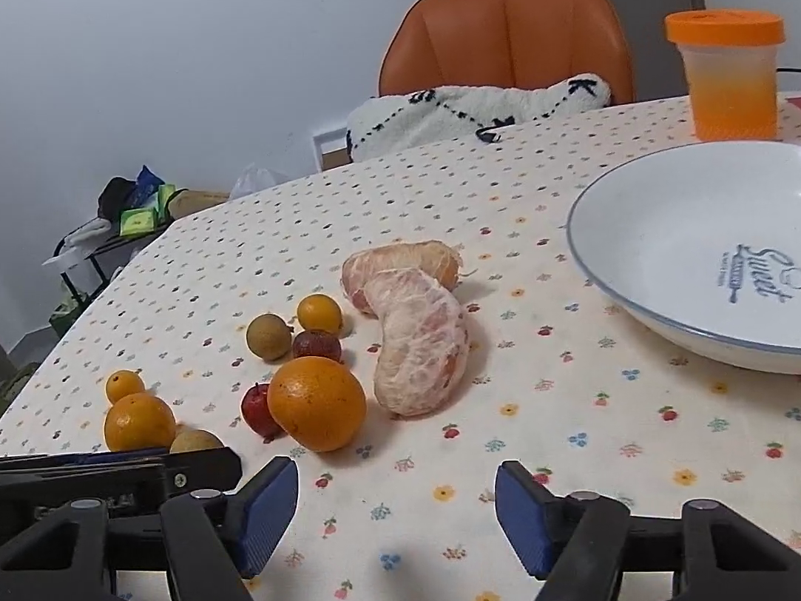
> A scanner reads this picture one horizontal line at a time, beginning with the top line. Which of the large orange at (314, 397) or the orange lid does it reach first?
the orange lid
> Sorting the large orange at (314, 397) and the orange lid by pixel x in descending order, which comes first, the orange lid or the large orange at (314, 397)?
the orange lid
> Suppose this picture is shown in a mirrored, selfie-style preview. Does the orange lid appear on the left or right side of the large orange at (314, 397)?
left
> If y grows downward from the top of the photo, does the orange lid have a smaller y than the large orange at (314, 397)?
yes
